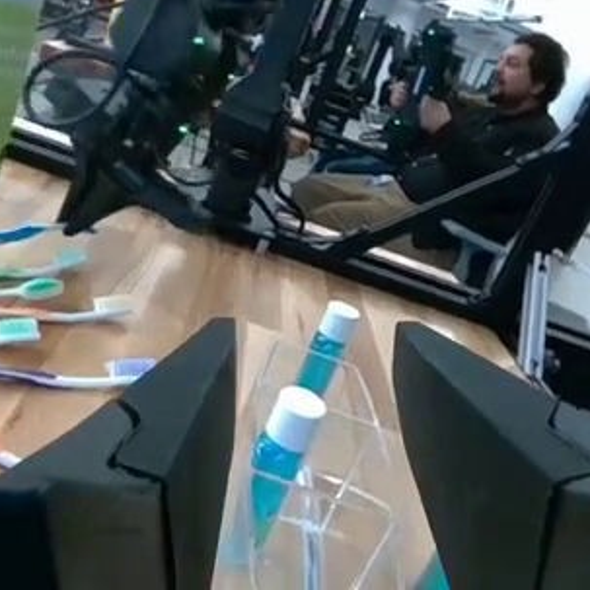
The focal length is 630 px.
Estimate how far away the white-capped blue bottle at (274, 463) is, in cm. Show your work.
Real size ~ 7.6 cm
Edge pixels: (252, 512), (308, 390)
Apparent size = sqrt((308 - 252)**2 + (512 - 390)**2) = 134 px
Distance = focal length * real size / apparent size = 630 * 7.6 / 134 = 35.7 cm
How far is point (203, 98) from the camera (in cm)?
53.2
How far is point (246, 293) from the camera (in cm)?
69.6
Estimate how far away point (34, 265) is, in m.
0.59
